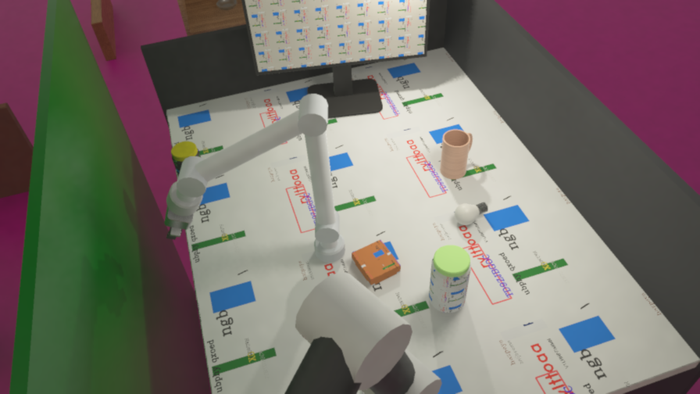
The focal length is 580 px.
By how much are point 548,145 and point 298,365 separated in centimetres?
82.6

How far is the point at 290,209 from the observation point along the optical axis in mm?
1464

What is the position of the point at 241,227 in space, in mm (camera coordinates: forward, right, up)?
(1430, -270, -75)

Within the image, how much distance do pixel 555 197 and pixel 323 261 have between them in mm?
604

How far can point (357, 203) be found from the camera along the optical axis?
1465 millimetres

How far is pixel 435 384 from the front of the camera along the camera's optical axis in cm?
98.0

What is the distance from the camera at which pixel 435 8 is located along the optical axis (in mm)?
1827

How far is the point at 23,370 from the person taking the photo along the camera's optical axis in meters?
0.69

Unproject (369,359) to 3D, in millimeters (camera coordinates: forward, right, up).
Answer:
(712, 25, -201)

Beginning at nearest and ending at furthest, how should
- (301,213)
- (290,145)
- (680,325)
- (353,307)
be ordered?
(353,307) → (680,325) → (301,213) → (290,145)

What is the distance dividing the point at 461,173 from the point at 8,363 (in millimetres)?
1917

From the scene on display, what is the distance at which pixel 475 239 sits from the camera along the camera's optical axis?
53.79 inches

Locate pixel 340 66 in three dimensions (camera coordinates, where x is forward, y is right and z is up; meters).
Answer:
(1.689, -0.029, 0.381)

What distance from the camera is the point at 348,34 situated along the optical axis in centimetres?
160.6

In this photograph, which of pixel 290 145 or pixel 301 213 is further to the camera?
pixel 290 145

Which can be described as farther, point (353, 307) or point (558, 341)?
point (558, 341)

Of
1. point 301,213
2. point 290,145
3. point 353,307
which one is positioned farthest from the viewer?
point 290,145

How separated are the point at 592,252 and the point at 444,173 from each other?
40.9 cm

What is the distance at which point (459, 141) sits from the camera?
149.5cm

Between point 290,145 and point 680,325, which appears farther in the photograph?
point 290,145

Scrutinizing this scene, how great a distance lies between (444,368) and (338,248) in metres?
0.36

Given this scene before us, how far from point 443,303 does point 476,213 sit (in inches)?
10.71

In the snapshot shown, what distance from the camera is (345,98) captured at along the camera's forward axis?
175.5cm
